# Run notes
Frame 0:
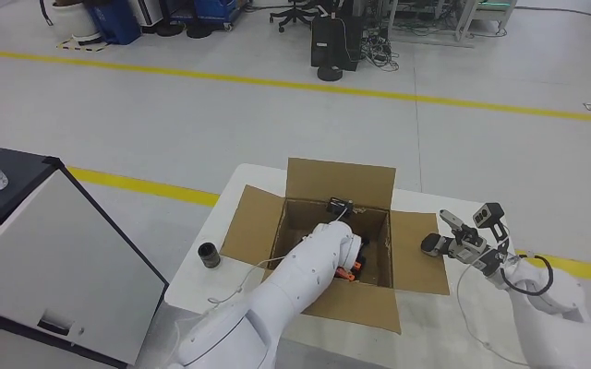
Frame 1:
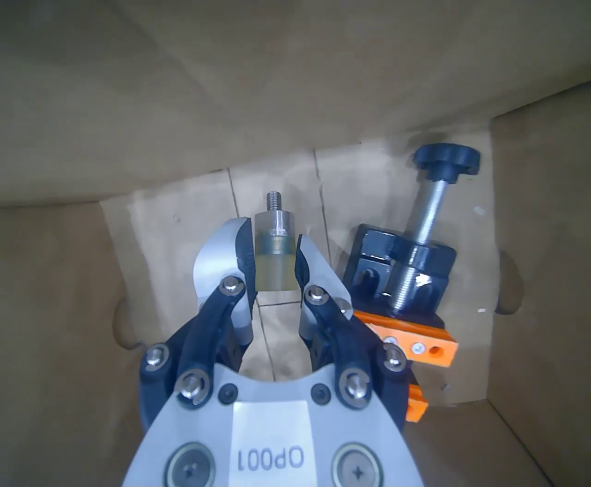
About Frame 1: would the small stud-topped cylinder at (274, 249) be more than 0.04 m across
nope
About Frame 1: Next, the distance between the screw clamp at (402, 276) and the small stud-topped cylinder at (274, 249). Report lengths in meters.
Going straight from the screw clamp at (402, 276) to the small stud-topped cylinder at (274, 249) covers 0.079 m.
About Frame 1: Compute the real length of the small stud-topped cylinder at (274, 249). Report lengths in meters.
The overall length of the small stud-topped cylinder at (274, 249) works out to 0.056 m.
